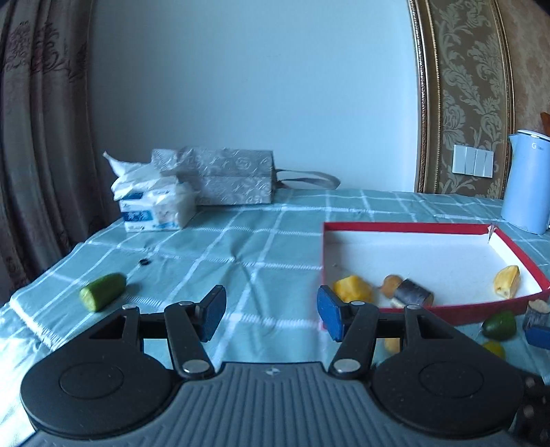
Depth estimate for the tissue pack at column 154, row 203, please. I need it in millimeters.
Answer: approx. 440 millimeters
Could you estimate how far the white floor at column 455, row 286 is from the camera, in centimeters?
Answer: approx. 25.9 centimeters
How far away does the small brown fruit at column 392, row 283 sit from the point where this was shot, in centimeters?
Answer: approx. 24.9 centimeters
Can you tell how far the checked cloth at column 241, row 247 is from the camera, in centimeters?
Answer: approx. 39.4 centimeters
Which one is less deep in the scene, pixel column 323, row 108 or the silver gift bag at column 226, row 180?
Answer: the silver gift bag at column 226, row 180
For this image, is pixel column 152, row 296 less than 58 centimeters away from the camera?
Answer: yes
